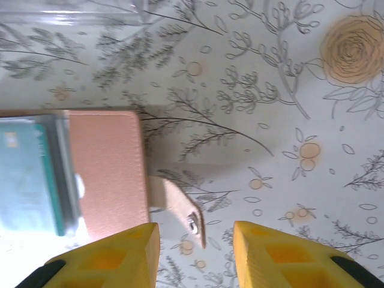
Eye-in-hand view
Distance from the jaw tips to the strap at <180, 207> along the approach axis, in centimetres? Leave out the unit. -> 5.7
